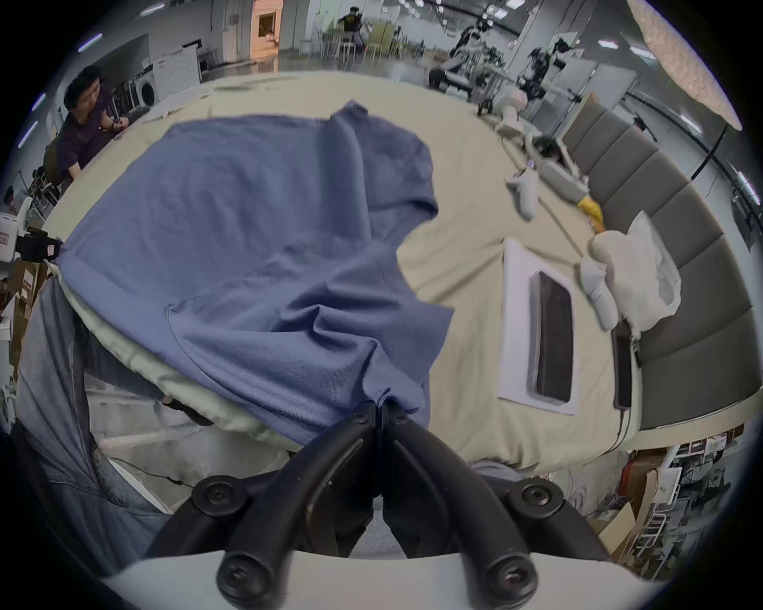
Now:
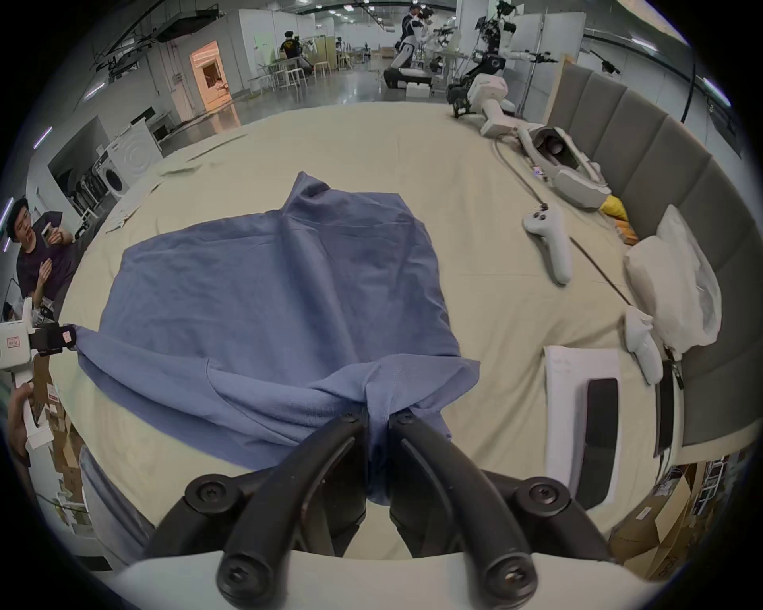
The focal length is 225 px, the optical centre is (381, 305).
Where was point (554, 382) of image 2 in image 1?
[511, 263]
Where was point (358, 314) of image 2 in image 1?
[371, 174]
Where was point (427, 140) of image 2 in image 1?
[448, 118]
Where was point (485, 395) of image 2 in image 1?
[453, 241]
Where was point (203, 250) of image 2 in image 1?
[258, 127]
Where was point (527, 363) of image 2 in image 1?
[489, 240]
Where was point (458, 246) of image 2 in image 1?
[450, 169]
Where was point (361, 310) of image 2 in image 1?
[374, 173]
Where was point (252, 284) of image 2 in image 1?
[297, 147]
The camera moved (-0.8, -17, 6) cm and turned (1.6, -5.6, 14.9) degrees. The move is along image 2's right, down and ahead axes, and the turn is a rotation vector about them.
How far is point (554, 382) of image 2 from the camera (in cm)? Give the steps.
Same point in image 1: (511, 263)
Lens distortion: too large to triangulate
Depth by eye ≈ 17.9 cm
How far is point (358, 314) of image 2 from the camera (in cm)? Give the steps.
Same point in image 1: (371, 174)
Lens distortion: too large to triangulate
Depth by eye ≈ 21.7 cm
